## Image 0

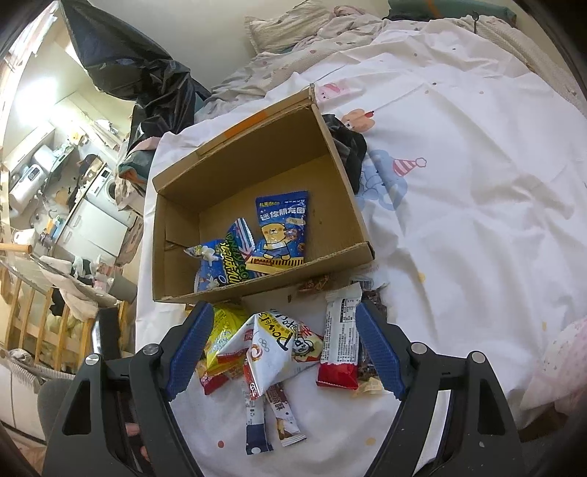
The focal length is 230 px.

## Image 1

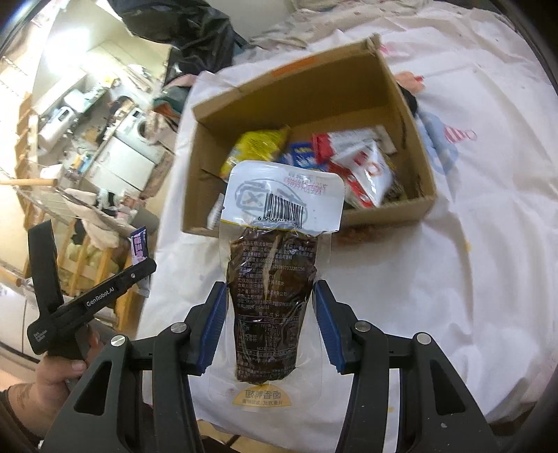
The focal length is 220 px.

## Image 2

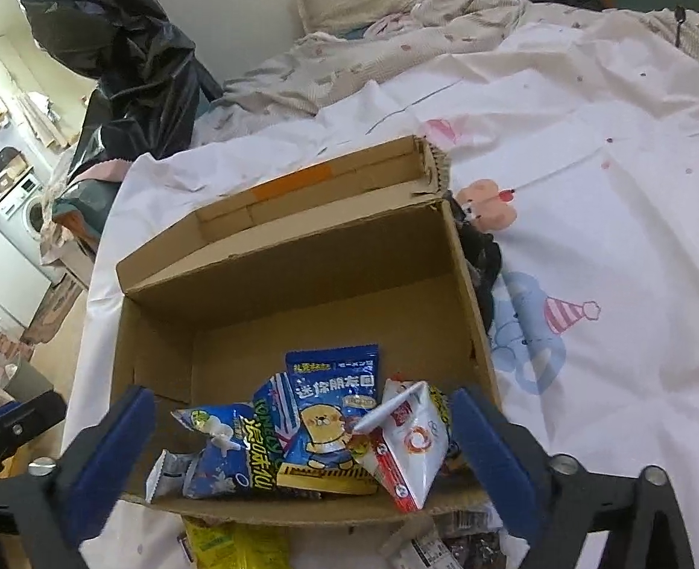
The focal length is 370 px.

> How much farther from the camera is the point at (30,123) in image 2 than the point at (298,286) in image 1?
1.860 meters
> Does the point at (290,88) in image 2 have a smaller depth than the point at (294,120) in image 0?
no
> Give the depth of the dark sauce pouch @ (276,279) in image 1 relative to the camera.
around 0.108 meters
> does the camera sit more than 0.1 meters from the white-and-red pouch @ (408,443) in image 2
yes
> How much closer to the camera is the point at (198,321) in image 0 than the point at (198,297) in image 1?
0.230 meters
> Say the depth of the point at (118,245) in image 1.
around 1.280 meters
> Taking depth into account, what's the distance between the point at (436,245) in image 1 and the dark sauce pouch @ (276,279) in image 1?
around 0.180 meters
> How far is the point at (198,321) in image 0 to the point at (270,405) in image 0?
around 0.167 meters
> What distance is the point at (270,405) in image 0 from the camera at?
around 0.193 meters
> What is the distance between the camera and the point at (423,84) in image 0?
around 0.301 meters
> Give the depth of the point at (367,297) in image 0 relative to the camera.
around 0.218 meters
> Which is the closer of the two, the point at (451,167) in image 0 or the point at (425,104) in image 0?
the point at (451,167) in image 0
